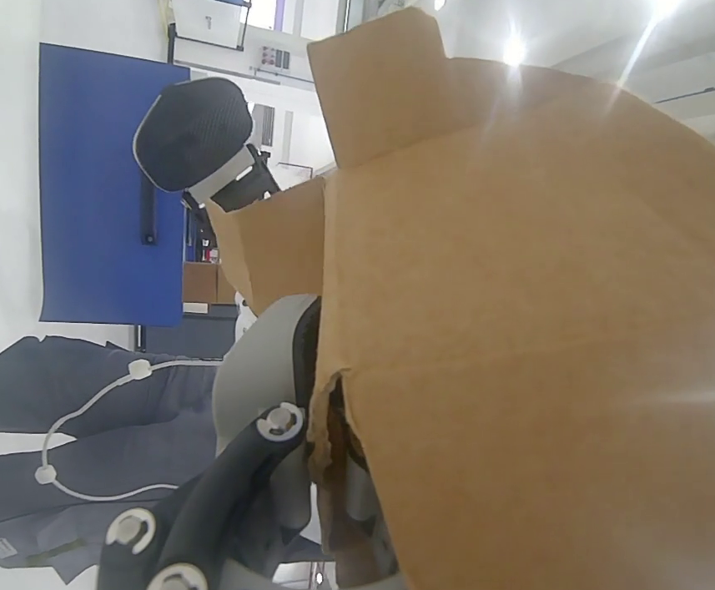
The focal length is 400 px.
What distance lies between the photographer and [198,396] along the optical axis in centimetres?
80.2

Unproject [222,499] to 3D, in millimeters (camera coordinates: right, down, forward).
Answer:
(-24, 37, 67)

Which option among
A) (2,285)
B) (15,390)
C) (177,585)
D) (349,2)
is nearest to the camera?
(177,585)

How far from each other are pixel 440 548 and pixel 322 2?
25.285 ft

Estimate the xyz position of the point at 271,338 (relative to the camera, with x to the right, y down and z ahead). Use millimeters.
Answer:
(-23, 12, 107)

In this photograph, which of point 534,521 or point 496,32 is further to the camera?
point 496,32

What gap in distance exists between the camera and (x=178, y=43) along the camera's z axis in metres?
5.50

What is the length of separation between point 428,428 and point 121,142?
672mm

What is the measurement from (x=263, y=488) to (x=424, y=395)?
0.04m

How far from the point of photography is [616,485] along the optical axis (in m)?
0.07

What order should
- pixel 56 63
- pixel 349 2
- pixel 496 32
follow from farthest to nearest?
1. pixel 349 2
2. pixel 496 32
3. pixel 56 63

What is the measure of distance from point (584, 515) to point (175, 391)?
33.77 inches

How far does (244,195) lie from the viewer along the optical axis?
226 millimetres

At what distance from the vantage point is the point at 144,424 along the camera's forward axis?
2.435ft

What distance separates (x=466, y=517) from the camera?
0.06 m

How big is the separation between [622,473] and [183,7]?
632.9 cm

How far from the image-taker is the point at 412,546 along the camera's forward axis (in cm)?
5.9

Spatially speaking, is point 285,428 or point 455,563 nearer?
point 455,563

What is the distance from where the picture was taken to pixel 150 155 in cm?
18.3

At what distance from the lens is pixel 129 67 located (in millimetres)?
576

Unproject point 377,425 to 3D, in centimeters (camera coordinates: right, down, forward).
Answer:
(0.4, 2.3, 7.0)

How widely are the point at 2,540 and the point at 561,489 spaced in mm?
888
